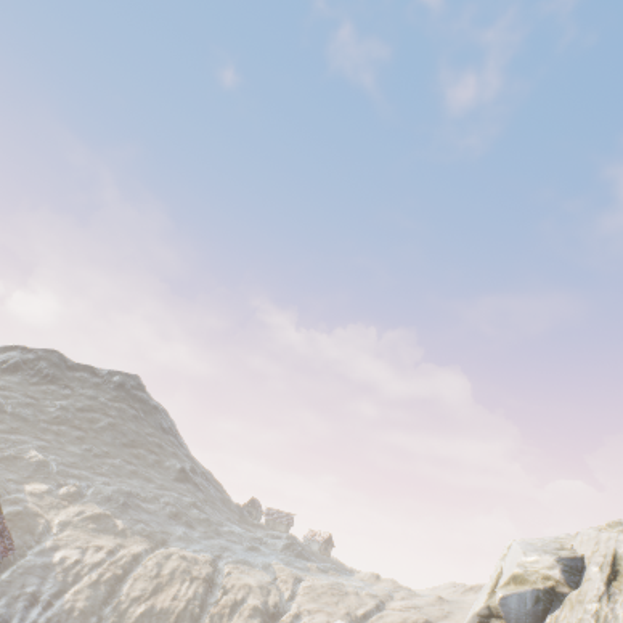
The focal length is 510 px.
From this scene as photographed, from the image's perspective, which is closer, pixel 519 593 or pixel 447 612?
pixel 519 593

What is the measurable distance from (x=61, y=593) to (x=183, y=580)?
13.6 m

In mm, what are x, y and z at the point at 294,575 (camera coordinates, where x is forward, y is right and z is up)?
(65784, -2505, -35964)

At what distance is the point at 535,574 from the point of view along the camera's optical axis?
2993 centimetres

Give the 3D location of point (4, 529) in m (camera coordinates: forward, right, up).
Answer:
(23.98, -16.25, -11.49)

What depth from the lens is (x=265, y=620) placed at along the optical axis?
5006 cm

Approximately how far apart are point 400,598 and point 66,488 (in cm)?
4930

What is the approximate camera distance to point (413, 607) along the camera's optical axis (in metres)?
61.5

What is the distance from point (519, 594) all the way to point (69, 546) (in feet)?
155

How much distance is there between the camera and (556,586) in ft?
94.4

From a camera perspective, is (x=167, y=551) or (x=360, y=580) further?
(x=360, y=580)

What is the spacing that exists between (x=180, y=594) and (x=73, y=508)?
23.3 m

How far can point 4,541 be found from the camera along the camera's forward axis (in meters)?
22.9

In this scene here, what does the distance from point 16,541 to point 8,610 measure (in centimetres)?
1221

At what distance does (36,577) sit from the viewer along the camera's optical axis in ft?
146

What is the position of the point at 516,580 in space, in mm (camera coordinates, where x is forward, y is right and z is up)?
(30630, 11963, -16198)

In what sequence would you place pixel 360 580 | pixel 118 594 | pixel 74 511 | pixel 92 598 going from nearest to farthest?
1. pixel 92 598
2. pixel 118 594
3. pixel 74 511
4. pixel 360 580

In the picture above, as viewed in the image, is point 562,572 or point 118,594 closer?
point 562,572

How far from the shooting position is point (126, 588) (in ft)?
159

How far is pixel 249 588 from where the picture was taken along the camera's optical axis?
5556 centimetres

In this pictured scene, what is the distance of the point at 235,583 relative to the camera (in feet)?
183

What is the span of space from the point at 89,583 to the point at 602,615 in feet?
145

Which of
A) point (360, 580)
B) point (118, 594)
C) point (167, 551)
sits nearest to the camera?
point (118, 594)
